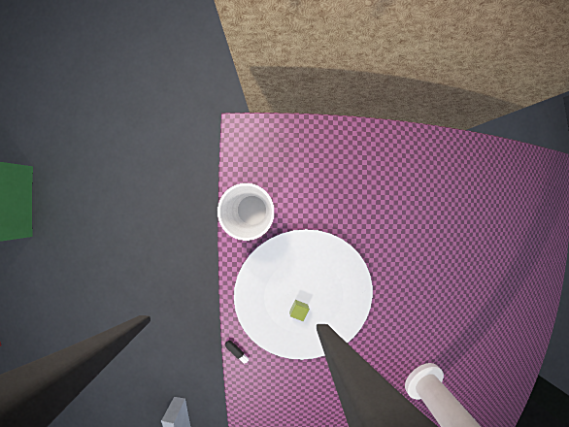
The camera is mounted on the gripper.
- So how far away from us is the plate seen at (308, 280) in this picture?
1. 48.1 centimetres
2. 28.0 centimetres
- 1
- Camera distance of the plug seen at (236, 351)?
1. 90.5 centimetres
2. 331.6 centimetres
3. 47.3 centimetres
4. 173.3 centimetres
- 3
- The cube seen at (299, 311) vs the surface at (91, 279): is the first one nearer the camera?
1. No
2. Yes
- 2
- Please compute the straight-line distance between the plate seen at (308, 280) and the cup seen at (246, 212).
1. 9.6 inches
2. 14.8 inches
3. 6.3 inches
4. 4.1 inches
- 3
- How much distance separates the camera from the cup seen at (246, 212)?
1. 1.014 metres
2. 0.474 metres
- 2
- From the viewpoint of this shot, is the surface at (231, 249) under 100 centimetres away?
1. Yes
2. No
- 1
